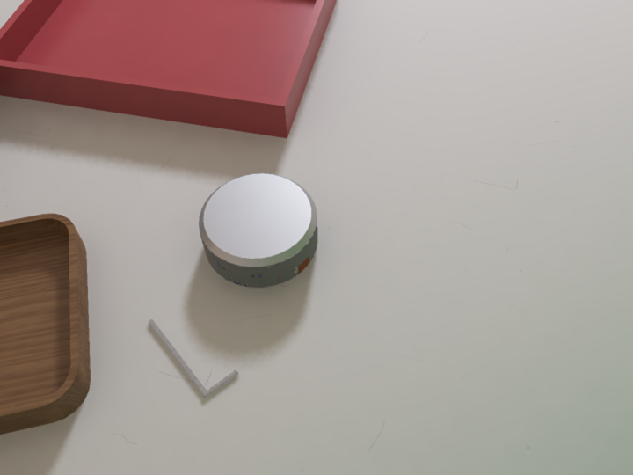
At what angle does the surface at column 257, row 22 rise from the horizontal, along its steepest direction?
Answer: 0 deg
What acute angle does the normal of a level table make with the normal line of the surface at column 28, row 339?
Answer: 0 deg
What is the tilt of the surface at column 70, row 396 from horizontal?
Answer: 90 deg
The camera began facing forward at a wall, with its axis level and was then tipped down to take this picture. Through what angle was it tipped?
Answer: 53 deg
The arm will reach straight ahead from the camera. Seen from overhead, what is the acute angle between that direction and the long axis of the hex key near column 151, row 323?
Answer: 38 deg
